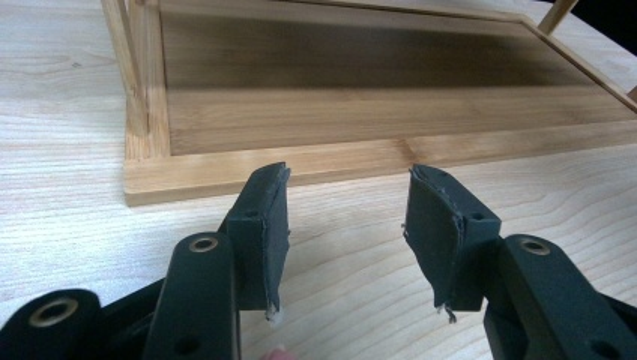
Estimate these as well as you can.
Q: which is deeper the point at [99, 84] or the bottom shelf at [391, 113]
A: The bottom shelf at [391, 113] is farther.
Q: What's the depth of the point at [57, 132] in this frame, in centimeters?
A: Roughly 16 centimeters from the viewpoint.
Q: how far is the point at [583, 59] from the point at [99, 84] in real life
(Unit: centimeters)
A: Best guess: 48 centimeters.
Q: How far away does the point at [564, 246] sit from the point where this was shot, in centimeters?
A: Its depth is about 19 centimeters.
